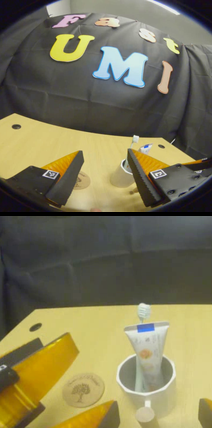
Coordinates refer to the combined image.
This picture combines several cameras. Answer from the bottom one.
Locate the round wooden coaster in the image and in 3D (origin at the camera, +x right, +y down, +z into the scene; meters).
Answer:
[82, 389], at (-0.052, 0.143, 0.308)

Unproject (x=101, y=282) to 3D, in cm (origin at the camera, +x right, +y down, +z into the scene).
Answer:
(-2.3, -17.8, 67.8)

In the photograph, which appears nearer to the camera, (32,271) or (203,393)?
(203,393)

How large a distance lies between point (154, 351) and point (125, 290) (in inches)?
19.96

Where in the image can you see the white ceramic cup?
(146, 387)

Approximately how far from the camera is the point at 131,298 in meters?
0.656

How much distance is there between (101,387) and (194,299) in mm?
461

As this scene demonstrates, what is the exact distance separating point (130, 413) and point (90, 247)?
2.061ft

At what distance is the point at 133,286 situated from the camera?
628 millimetres

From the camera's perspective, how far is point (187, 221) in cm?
41.2

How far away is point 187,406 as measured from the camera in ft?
0.716

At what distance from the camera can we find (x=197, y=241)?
434 millimetres

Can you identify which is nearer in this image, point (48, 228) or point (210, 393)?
point (210, 393)

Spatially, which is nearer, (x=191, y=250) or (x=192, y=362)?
(x=192, y=362)

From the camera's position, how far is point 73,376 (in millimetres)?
348

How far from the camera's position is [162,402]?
185mm

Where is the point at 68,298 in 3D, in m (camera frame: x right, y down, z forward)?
(-0.179, -0.123, 0.796)

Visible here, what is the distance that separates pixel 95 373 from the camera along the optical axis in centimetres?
34.0

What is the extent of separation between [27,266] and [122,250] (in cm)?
52.1
